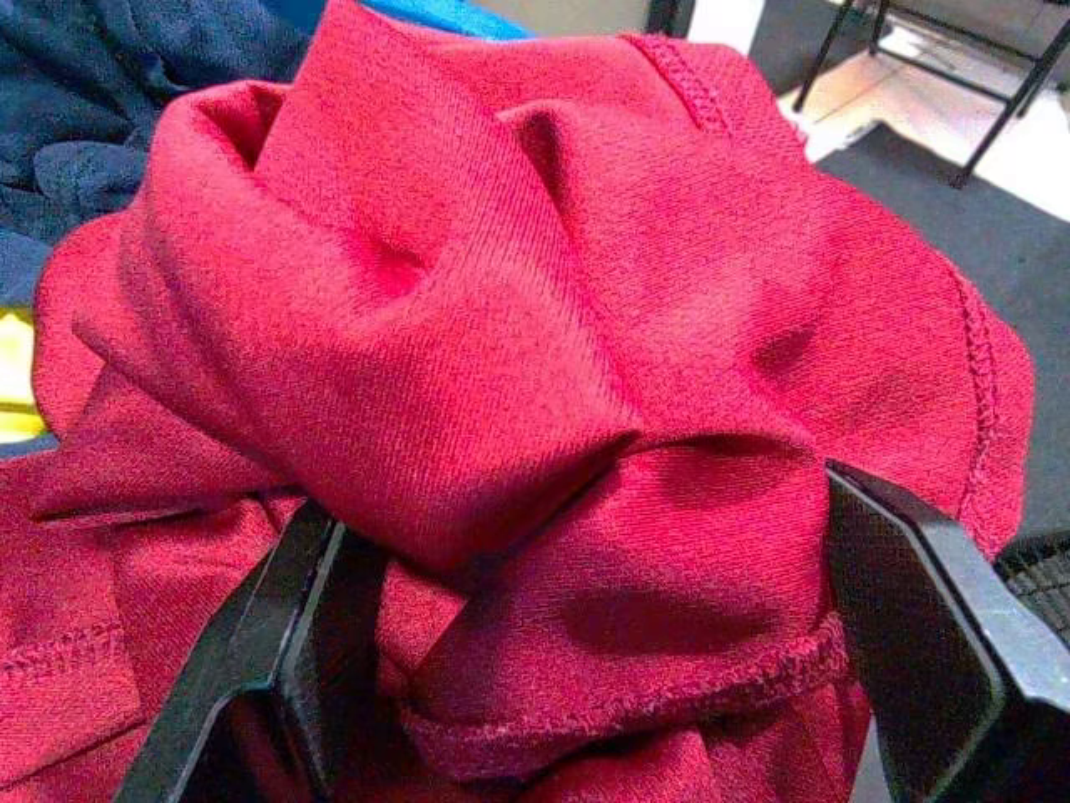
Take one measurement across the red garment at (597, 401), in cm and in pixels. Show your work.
Real size ≈ 17.3 cm
Edges: (40, 401), (1030, 401)
Size in pixels = 1030 − 40 = 990 px
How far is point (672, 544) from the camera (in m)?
0.080
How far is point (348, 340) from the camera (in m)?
0.067
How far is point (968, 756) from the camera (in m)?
0.070
